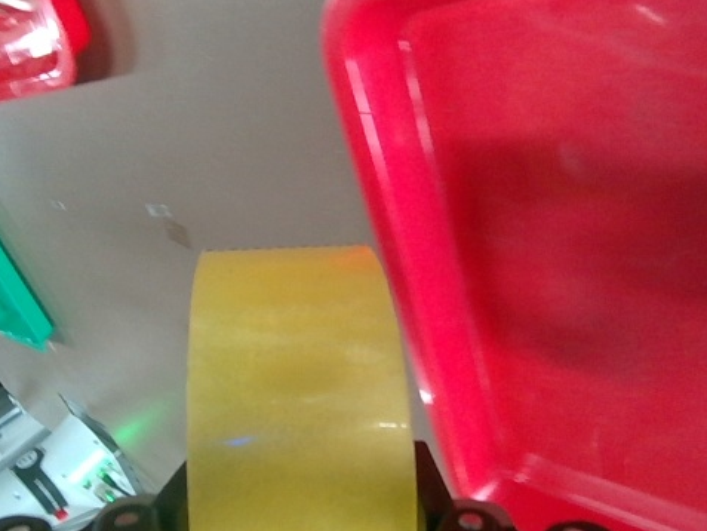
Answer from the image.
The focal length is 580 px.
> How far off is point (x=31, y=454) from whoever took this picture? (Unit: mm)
1085
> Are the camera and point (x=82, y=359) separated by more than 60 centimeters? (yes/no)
Yes
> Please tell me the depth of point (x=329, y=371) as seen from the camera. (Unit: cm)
13.6
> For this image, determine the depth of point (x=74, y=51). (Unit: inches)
15.0
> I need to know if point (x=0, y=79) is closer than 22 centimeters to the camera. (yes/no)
No
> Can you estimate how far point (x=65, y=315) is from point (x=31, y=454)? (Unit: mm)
426
